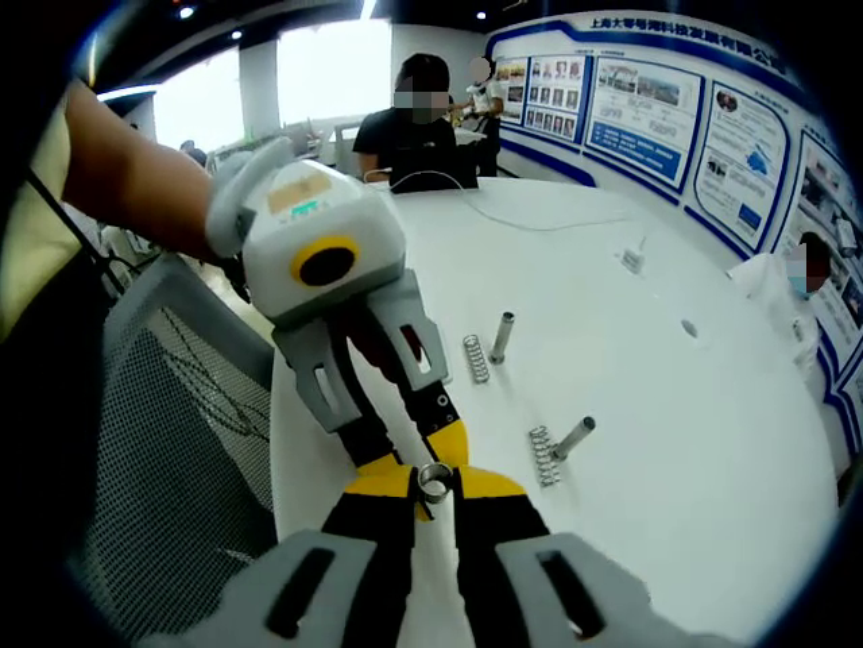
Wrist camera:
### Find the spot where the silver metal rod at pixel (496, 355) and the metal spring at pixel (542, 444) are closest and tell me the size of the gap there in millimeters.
78

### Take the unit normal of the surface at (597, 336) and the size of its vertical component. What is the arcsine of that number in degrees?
90

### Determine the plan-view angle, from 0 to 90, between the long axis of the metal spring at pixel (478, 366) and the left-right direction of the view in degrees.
80

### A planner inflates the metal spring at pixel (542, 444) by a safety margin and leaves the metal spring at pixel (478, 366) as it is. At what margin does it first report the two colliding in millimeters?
65

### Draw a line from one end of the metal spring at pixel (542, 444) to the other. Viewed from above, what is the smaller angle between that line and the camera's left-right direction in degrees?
85

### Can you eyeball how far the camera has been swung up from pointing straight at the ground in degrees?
46

